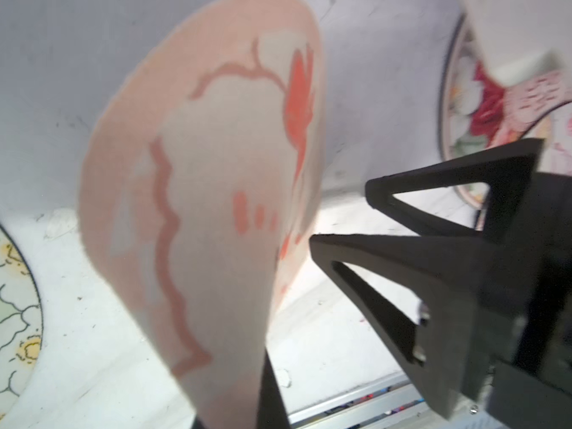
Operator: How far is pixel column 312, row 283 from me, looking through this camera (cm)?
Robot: 20.4 centimeters
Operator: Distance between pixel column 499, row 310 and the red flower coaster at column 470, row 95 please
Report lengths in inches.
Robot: 6.6 inches
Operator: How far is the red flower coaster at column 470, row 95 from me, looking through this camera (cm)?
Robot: 20.7 centimeters
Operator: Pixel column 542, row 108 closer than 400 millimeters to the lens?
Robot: Yes
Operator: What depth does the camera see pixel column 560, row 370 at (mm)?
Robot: 83 millimeters
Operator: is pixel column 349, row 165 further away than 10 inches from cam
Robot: No
